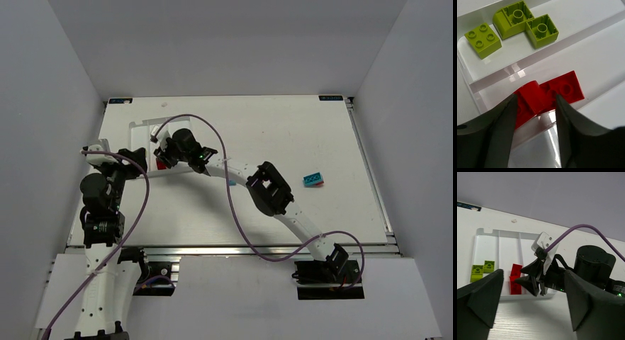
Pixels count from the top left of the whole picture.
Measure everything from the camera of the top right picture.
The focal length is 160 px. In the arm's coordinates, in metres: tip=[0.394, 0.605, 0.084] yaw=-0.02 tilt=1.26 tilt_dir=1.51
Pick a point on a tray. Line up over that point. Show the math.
Tray: at (618, 48)
Spot straight below the gripper: (534, 102)
Offset right in the image ≈ 0.120 m
Offset up in the image ≈ 0.090 m
Image right, in the arm's axes = (cos(yaw), sin(yaw)) = (cos(-0.02), sin(-0.02)) = (1.000, -0.020)
Image up, in the arm's axes = (-sin(yaw), cos(yaw)) = (0.020, 1.000)
Move = offset right * image right + offset up * image up = 0.120 * (1.000, -0.020) + 0.090 * (0.020, 1.000) = (0.122, 0.088) m
New position = tip + move = (0.394, 0.605) + (0.122, 0.088) = (0.516, 0.693) m
Distance to move = sqrt(0.122^2 + 0.088^2) = 0.150 m
Lined up already (within 0.02 m)? 0.150 >= 0.02, so no
